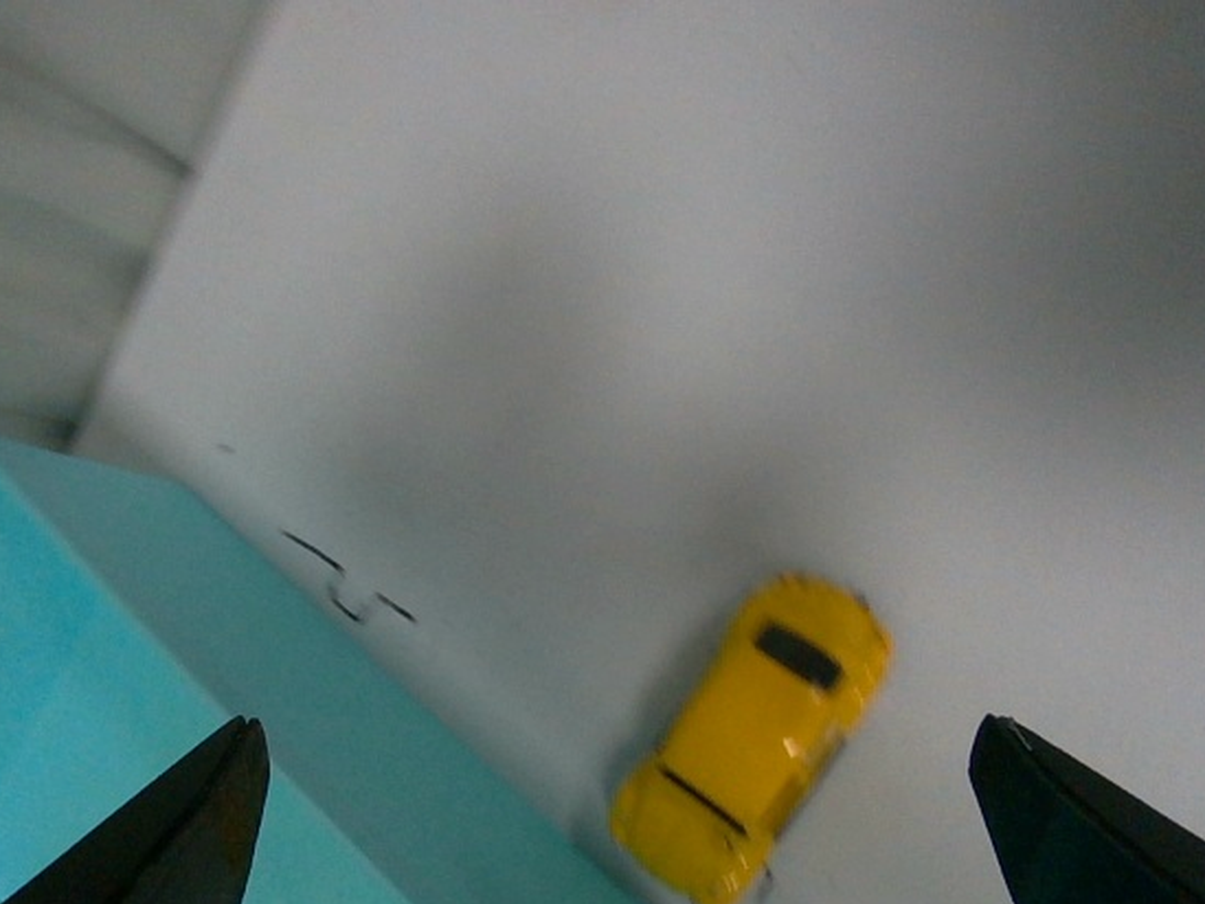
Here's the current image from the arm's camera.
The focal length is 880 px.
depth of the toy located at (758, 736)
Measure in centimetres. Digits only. 23.9
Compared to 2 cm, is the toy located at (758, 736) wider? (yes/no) yes
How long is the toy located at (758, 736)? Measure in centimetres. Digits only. 10.4
